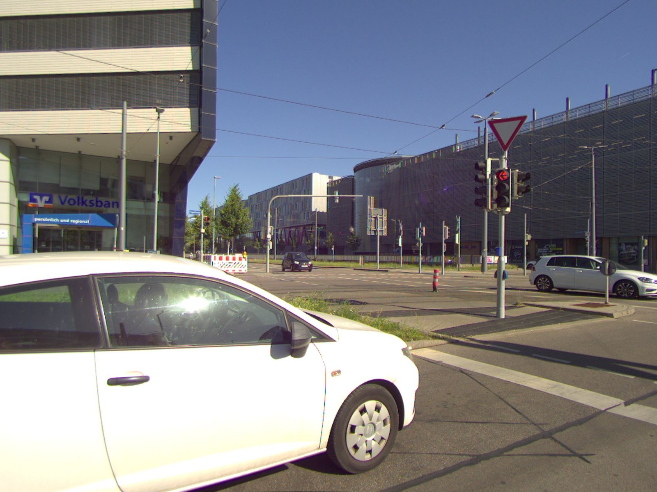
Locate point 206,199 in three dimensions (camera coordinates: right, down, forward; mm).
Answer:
(-13694, -4976, 44525)

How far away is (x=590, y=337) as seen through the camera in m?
7.26

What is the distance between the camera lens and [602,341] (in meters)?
6.94

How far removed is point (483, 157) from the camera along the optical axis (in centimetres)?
915

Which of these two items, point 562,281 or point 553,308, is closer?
point 553,308

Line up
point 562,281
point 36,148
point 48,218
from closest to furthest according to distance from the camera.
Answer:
point 562,281
point 48,218
point 36,148

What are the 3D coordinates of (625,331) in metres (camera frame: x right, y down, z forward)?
(5.48, 1.51, 7.80)

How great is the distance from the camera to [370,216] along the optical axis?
115ft

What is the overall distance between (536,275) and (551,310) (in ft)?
24.0

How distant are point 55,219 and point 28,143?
19.5ft

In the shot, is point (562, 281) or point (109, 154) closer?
point (562, 281)

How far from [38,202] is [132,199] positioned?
6369 mm

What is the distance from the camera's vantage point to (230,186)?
36.2 meters

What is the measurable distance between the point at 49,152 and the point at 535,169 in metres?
66.8

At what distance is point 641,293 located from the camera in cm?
1495

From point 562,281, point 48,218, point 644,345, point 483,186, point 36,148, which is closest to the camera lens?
point 644,345

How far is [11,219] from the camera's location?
27.1 metres

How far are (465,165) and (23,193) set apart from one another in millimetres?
71628

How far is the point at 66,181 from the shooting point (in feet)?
96.4

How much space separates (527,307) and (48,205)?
3511cm

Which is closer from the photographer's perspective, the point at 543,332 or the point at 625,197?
the point at 543,332

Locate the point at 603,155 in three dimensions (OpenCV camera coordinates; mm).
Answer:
(38945, -12419, 59951)

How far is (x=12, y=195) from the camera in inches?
1065
